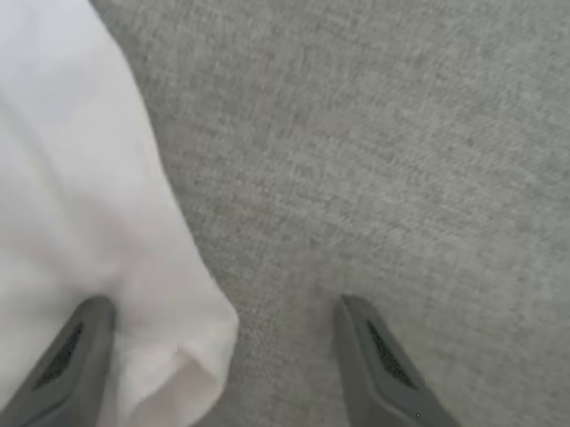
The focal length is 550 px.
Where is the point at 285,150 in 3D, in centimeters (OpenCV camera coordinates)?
(0.0, -1.2, 10.5)

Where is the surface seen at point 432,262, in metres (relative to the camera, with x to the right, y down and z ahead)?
(0.028, 0.010, 0.110)

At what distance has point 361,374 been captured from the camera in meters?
0.09

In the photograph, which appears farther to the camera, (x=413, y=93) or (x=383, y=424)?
(x=413, y=93)

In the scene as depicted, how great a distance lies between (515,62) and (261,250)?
6.8 centimetres

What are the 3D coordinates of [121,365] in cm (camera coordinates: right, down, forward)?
(-2.8, 2.6, 8.9)

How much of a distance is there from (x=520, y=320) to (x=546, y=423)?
20 millimetres

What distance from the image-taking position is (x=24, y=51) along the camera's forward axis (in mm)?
87

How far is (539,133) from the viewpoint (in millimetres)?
120

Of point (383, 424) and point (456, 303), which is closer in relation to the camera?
point (383, 424)

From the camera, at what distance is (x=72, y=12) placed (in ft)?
0.29

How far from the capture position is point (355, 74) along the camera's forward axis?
11.1 cm

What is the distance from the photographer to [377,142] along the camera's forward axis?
11.0 cm

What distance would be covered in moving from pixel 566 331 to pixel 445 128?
0.153ft

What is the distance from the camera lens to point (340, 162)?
10.8 centimetres

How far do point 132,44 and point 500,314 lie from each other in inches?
3.47

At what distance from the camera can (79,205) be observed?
0.09 m

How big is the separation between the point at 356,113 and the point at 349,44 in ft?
0.05

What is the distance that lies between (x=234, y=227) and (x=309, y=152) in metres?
0.02

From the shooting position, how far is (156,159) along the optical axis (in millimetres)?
90

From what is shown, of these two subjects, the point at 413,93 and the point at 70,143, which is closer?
the point at 70,143
